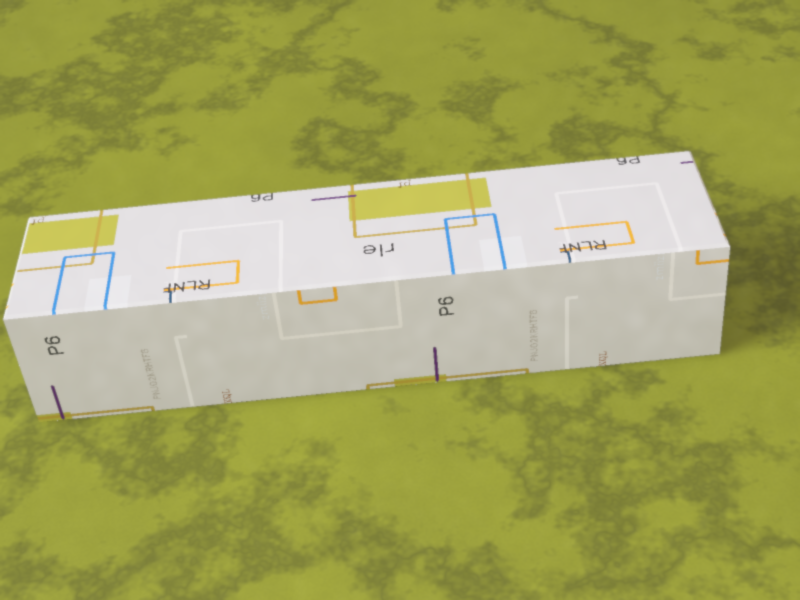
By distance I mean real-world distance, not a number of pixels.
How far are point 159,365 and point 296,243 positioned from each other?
50 mm

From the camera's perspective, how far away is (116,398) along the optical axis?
0.37 meters

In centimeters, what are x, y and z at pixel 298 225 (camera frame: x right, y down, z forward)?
(-2.8, -2.1, 37.4)

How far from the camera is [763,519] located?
0.33 meters

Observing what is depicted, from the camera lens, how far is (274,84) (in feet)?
1.68

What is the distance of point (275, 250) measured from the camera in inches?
14.39

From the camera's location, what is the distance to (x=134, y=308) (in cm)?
35.3

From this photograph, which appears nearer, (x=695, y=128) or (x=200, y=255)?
(x=200, y=255)

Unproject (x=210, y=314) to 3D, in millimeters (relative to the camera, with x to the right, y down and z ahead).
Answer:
(-50, 4, 356)

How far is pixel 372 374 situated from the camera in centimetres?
37.4

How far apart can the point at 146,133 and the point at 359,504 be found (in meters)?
0.20

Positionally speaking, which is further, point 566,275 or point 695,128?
point 695,128

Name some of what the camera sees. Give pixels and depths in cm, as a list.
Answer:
- box [368,286]: 35.4 cm

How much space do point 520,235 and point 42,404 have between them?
139mm

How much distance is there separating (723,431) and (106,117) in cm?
26.4

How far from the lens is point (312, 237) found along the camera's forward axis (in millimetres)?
369

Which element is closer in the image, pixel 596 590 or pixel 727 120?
pixel 596 590

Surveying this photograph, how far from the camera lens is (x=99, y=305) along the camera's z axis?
353mm
